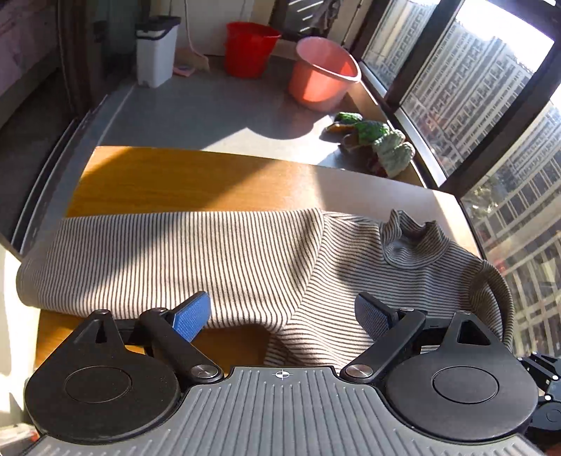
(1) Of the surface at (434,157) and the surface at (104,274), which is a longer way from the camera?
Solution: the surface at (434,157)
(2) Is the surface at (226,61) further back in the scene than the surface at (304,236)? Reply YES or NO.
Solution: YES
(3) Depth of the surface at (275,207) from the viewer in meters?
Solution: 0.284 m
